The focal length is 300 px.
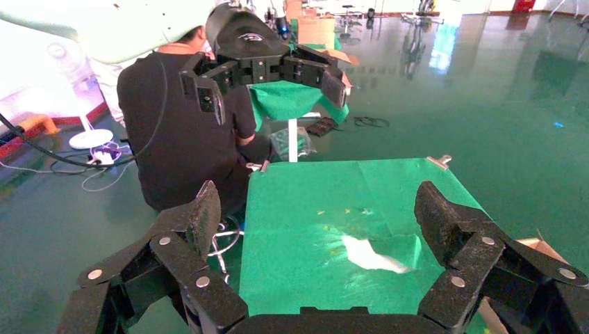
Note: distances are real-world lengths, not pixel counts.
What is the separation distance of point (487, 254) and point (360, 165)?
2.768ft

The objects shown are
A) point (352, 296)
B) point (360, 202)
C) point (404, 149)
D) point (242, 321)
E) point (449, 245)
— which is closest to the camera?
point (242, 321)

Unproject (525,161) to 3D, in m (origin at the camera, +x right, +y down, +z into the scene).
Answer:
(1.664, -0.063, 2.180)

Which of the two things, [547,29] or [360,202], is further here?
[547,29]

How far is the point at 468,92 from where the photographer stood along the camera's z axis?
3253mm

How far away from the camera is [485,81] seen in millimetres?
3505

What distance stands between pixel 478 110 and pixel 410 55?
5.907 feet

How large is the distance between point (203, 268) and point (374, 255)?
60.0cm

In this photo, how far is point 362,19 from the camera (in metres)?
5.748

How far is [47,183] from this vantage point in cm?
216.1

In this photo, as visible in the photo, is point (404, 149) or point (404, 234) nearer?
point (404, 234)

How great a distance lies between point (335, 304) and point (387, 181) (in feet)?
1.365

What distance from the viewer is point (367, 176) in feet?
2.868

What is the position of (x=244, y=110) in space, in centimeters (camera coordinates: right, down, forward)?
(-16.7, -19.2, 98.0)

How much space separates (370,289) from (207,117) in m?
0.657

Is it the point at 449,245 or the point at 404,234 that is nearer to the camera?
the point at 449,245

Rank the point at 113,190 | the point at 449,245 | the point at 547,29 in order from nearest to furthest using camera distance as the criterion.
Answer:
1. the point at 449,245
2. the point at 113,190
3. the point at 547,29

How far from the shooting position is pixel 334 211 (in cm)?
74.9

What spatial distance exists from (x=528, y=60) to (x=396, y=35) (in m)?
1.943

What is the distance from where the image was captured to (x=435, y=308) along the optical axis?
0.232 ft

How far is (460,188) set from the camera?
2.697ft

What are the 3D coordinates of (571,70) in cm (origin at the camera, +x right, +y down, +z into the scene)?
(345.2, -124.9, 376.4)

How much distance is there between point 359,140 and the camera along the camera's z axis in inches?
97.44
